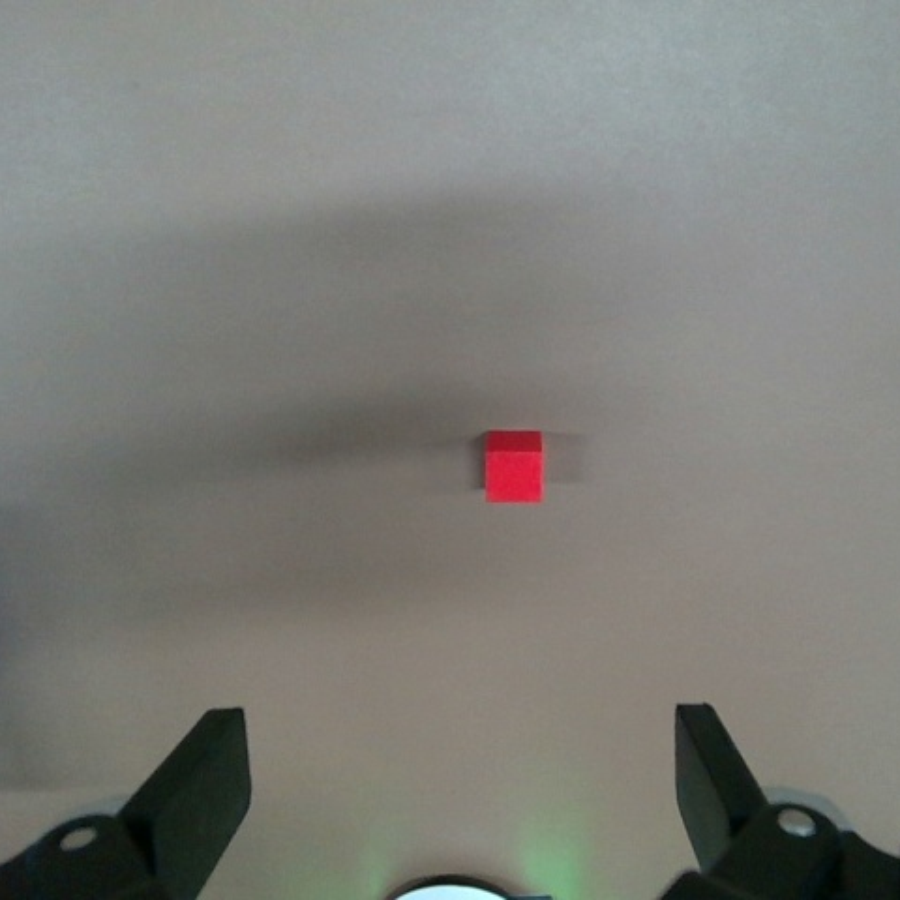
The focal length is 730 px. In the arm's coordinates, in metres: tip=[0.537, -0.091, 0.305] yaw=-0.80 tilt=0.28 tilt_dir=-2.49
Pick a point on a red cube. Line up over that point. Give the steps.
Red cube: at (510, 467)
Where the gripper would land: (504, 354)
Error right in the picture ≈ 0.004 m
Error up in the picture ≈ -0.063 m
Picture right, in the arm's axes = (cos(yaw), sin(yaw)) = (cos(-0.80), sin(-0.80)) = (0.697, -0.717)
Picture up, in the arm's axes = (-sin(yaw), cos(yaw)) = (0.717, 0.697)
Move = error right · picture right + error up · picture up = 0.004 · (0.697, -0.717) + (-0.063) · (0.717, 0.697) = (-0.042, -0.047) m
Target = tip + move = (0.537, -0.091) + (-0.042, -0.047) = (0.495, -0.138) m
Distance to move = √((-0.042)² + (-0.047)²) = 0.063 m
Lined up already (within 0.02 m)? 0.063 ≥ 0.02, so no
